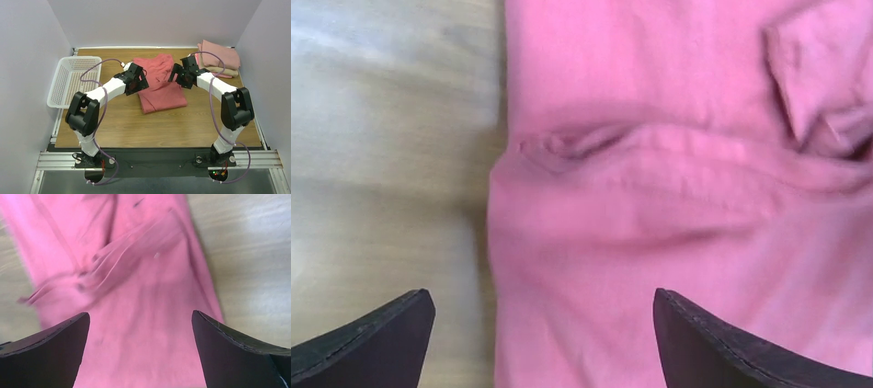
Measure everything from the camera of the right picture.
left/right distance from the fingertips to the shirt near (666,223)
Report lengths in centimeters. Approximately 6.3 centimeters to the right.
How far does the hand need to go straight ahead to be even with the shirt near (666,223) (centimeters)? 7.3 centimeters in the pointing direction.
